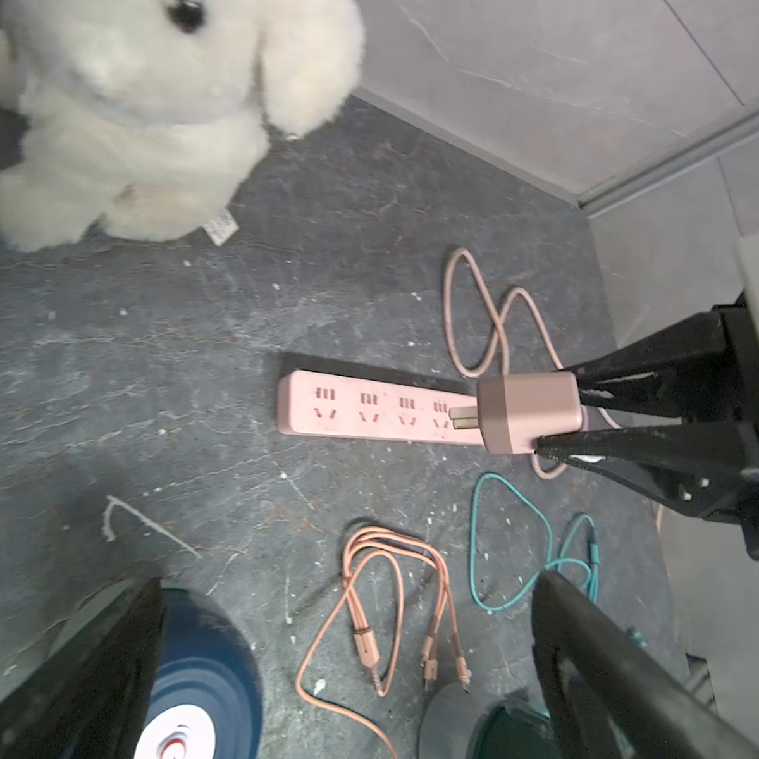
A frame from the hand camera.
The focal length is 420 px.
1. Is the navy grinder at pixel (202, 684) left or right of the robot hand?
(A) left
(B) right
(A)
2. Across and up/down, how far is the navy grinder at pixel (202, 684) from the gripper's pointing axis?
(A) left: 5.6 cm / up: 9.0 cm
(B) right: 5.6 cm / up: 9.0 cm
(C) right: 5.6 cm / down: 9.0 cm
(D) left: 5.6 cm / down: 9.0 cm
(D)
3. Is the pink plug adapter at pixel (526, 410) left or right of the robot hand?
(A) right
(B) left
(A)
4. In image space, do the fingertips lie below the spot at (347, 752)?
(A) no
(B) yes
(A)
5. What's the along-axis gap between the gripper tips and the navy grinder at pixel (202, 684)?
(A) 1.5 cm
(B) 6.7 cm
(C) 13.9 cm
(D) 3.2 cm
(D)
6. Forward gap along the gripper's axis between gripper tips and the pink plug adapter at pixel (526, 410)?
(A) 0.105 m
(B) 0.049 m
(A)
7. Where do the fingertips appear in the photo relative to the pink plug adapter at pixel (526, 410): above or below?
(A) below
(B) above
(A)
